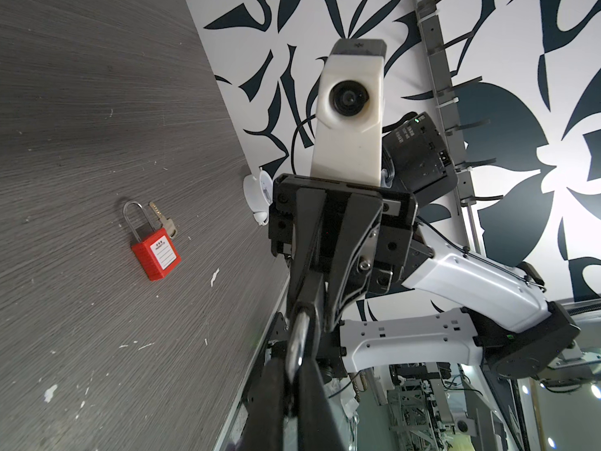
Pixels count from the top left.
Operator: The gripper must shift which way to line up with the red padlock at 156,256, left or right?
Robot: left
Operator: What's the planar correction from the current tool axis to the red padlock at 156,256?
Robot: 14.6 centimetres to the left, 8.8 centimetres down
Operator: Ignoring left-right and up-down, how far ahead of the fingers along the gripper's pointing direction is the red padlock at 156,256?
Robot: 20.4 centimetres
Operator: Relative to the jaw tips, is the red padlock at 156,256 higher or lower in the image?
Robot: higher
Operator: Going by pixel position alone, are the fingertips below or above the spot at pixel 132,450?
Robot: above
